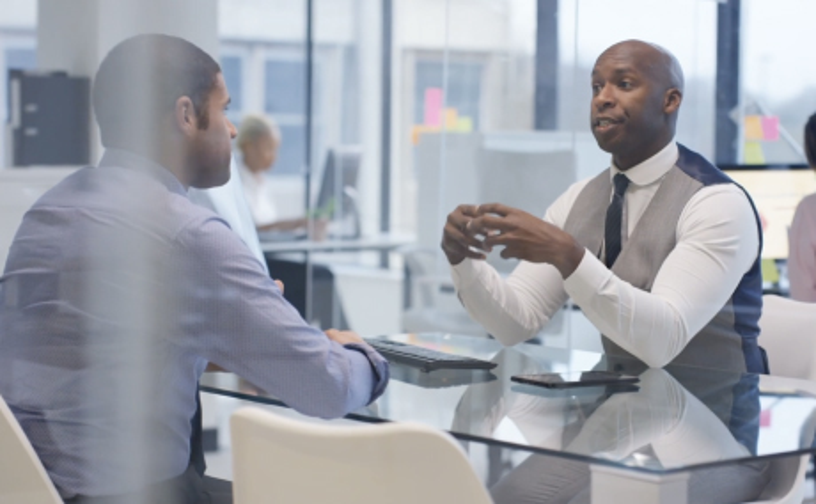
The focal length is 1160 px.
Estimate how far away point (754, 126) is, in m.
4.17
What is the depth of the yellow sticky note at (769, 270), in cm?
379.5
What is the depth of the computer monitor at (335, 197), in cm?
463.3
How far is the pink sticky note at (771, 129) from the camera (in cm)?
417.6
